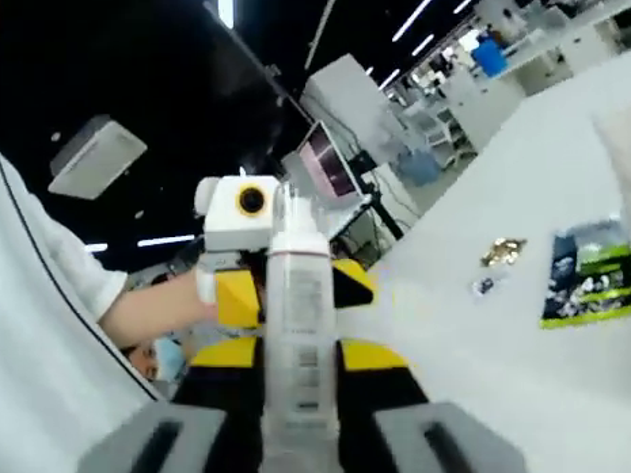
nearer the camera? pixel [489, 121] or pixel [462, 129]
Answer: pixel [489, 121]
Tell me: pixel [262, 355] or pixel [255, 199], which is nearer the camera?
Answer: pixel [262, 355]
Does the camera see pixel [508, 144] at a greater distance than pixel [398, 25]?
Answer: no
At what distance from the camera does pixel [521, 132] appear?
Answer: 0.640 m
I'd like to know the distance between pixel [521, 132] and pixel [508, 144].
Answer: 0.067 m
